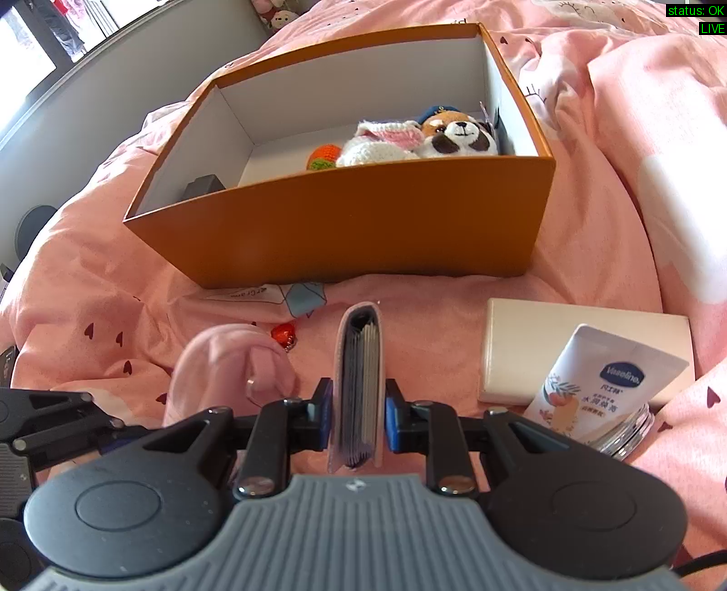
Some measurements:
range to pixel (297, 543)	4.1 centimeters
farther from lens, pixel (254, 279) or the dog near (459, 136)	pixel (254, 279)
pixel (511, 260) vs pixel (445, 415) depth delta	12.8 centimeters
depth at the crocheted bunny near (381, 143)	21.5 centimeters
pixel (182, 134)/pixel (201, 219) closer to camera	pixel (201, 219)
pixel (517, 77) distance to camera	29.8 centimeters
